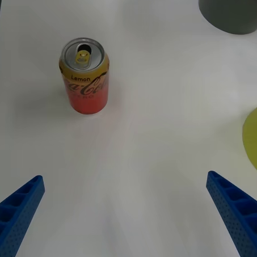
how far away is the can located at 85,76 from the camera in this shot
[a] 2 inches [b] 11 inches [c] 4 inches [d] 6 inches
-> [b] 11 inches
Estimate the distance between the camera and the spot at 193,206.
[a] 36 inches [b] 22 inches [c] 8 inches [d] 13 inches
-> [d] 13 inches
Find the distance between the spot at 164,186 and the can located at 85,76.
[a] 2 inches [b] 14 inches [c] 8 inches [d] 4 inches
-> [c] 8 inches
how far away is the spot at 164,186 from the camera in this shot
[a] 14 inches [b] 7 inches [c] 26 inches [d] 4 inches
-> [a] 14 inches
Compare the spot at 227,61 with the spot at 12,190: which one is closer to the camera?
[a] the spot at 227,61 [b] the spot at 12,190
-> [b] the spot at 12,190
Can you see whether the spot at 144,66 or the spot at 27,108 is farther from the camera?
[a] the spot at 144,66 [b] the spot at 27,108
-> [a] the spot at 144,66
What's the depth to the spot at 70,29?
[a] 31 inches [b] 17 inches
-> [b] 17 inches
